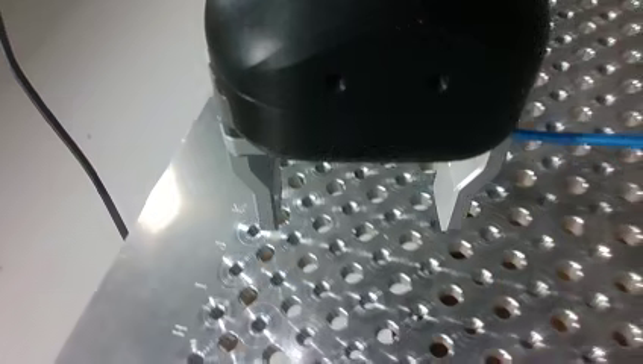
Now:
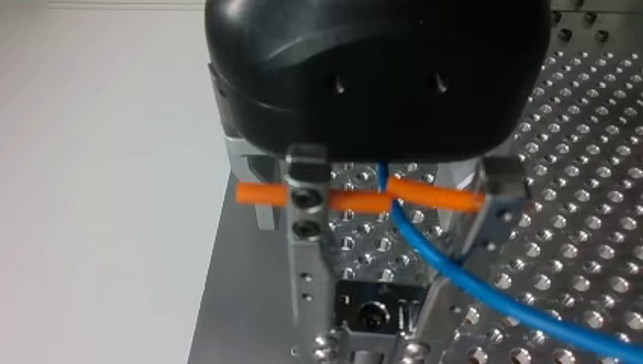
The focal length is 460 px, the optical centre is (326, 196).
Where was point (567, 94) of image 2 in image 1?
out of view
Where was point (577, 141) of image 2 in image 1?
out of view
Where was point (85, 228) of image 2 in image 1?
out of view
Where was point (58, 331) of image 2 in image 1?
[164, 25]
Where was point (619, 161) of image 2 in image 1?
out of view
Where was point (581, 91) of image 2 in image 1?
out of view
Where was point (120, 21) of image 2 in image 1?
out of view
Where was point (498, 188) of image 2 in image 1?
on the gripper
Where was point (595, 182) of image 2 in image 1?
out of view
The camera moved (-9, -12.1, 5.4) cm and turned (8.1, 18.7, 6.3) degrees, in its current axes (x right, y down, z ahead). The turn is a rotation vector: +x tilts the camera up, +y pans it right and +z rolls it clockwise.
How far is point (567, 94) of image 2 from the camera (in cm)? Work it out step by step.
Match in image 1: out of view, so can't triangulate
Estimated depth ~ 34.0 cm
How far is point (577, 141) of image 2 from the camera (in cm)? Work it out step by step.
Match in image 1: out of view, so can't triangulate
Estimated depth ~ 30.6 cm
